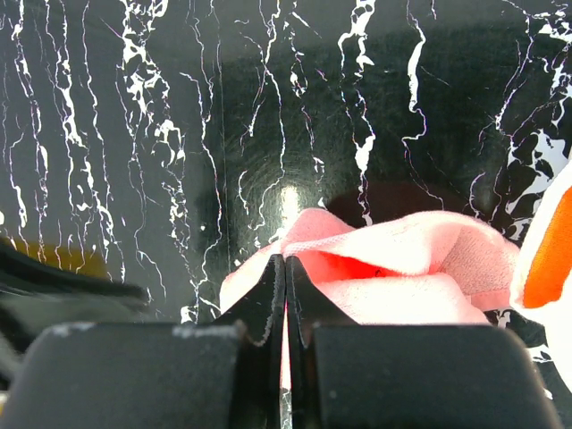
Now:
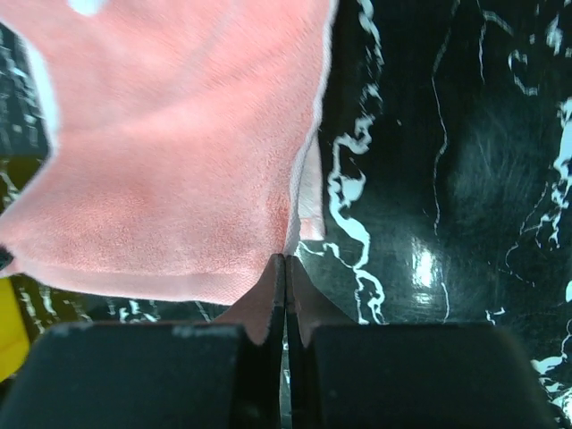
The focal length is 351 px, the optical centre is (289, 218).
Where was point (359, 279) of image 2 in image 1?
hidden
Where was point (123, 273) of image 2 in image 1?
hidden
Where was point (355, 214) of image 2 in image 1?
hidden
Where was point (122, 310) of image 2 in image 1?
hidden
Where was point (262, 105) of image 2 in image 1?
hidden
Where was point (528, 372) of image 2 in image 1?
on the gripper
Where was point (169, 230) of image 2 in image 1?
hidden
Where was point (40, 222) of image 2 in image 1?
hidden
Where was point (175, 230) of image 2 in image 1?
hidden
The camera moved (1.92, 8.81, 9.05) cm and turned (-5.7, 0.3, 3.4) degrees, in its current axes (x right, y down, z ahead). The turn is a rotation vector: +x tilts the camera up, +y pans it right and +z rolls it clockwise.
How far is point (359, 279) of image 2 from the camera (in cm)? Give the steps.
In image 1: hidden, so can't triangulate
Depth by eye ≈ 24.1 cm
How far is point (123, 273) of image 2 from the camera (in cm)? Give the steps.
In image 1: hidden, so can't triangulate
Depth by eye ≈ 23.0 cm
